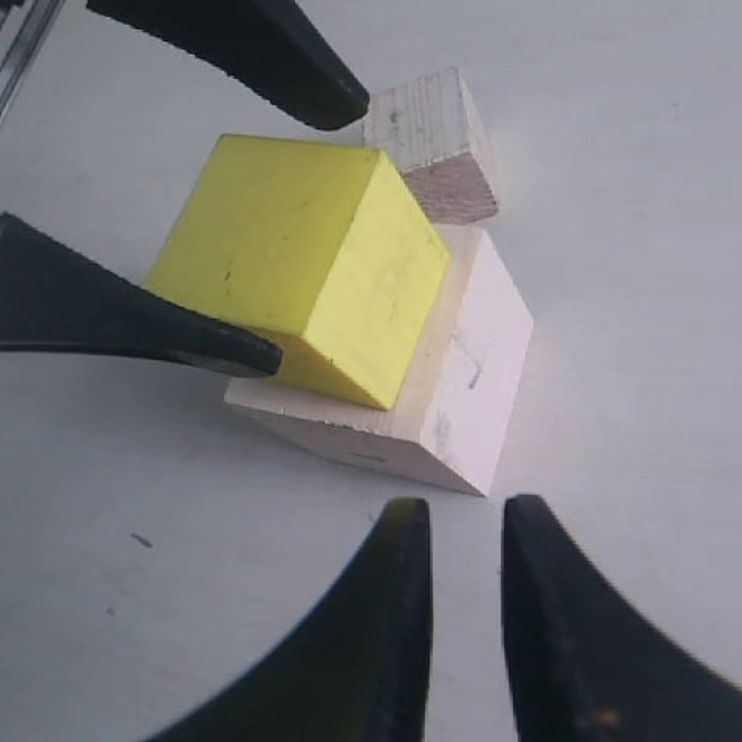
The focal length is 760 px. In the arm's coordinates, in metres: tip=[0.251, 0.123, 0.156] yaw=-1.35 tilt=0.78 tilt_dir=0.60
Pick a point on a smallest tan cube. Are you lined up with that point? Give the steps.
Smallest tan cube: at (422, 122)
Spot straight below the gripper: (620, 600)
Error right in the image ≈ -0.068 m
Error up in the image ≈ 0.199 m
Image right, in the arm's axes = (cos(yaw), sin(yaw)) = (cos(-1.35), sin(-1.35)) = (0.219, -0.976)
Image up, in the arm's axes = (-sin(yaw), cos(yaw)) = (0.976, 0.219)
Move = error right × image right + error up × image up = -0.068 × (0.219, -0.976) + 0.199 × (0.976, 0.219) = (0.179, 0.110) m
Target = tip + move = (0.251, 0.123) + (0.179, 0.110) = (0.430, 0.233) m
Distance to move = √(0.179² + 0.110²) = 0.210 m
Lined up (within 0.02 m)? 0.210 ≥ 0.02, so no
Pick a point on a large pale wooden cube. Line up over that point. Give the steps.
Large pale wooden cube: at (444, 432)
Spot straight below the gripper: (620, 600)
Error right in the image ≈ -0.048 m
Error up in the image ≈ 0.053 m
Image right, in the arm's axes = (cos(yaw), sin(yaw)) = (cos(-1.35), sin(-1.35)) = (0.219, -0.976)
Image up, in the arm's axes = (-sin(yaw), cos(yaw)) = (0.976, 0.219)
Move = error right × image right + error up × image up = -0.048 × (0.219, -0.976) + 0.053 × (0.976, 0.219) = (0.041, 0.058) m
Target = tip + move = (0.251, 0.123) + (0.041, 0.058) = (0.292, 0.181) m
Distance to move = √(0.041² + 0.058²) = 0.071 m
Lined up before the move (within 0.02 m)? 0.071 ≥ 0.02, so no
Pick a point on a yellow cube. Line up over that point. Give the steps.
Yellow cube: at (302, 243)
Spot straight below the gripper: (620, 600)
Error right in the image ≈ -0.064 m
Error up in the image ≈ 0.089 m
Image right, in the arm's axes = (cos(yaw), sin(yaw)) = (cos(-1.35), sin(-1.35)) = (0.219, -0.976)
Image up, in the arm's axes = (-sin(yaw), cos(yaw)) = (0.976, 0.219)
Move = error right × image right + error up × image up = -0.064 × (0.219, -0.976) + 0.089 × (0.976, 0.219) = (0.073, 0.082) m
Target = tip + move = (0.251, 0.123) + (0.073, 0.082) = (0.324, 0.205) m
Distance to move = √(0.073² + 0.082²) = 0.110 m
Lined up before the move (within 0.02 m)? 0.110 ≥ 0.02, so no
